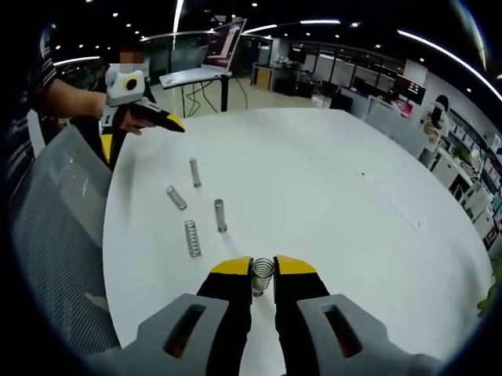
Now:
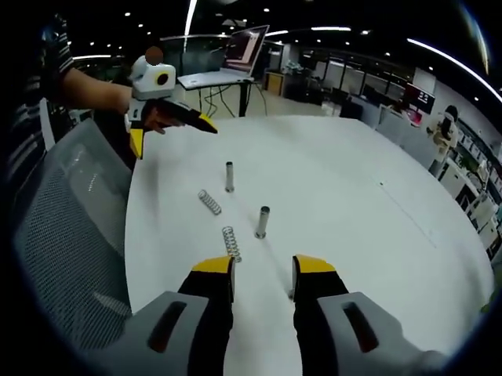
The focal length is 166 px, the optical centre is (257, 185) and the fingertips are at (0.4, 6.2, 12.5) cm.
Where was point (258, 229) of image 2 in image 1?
[218, 222]
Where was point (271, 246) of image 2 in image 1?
[232, 240]
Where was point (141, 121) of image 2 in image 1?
[113, 126]
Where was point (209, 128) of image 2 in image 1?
[178, 128]
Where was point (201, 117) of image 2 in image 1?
[170, 117]
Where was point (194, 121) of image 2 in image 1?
[163, 121]
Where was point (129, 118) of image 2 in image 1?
[102, 125]
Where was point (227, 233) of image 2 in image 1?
[189, 227]
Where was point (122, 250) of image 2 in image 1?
[102, 246]
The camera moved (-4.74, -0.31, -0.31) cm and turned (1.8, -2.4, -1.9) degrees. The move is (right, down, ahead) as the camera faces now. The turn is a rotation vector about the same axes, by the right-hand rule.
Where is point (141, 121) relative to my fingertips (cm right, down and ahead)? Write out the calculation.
Match in image 1: (113, 126)
Lens distortion: too large to triangulate
Estimated depth: about 19.4 cm
Right of the camera: about -17.6 cm
Down from the camera: about -9.8 cm
Offset = (right, down, depth) - fingertips = (-17.6, -9.8, 19.4) - (0.4, 6.2, 12.5) = (-18.0, -16.0, 6.9) cm
Is that point where the fingertips would close? no
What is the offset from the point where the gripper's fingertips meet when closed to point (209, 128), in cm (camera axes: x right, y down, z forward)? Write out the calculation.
Match in image 1: (178, 128)
Lens distortion: too large to triangulate
Estimated depth: about 28.4 cm
Right of the camera: about -8.7 cm
Down from the camera: about -10.3 cm
Offset = (right, down, depth) - fingertips = (-8.7, -10.3, 28.4) - (0.4, 6.2, 12.5) = (-9.1, -16.5, 15.9) cm
Is that point where the fingertips would close? no
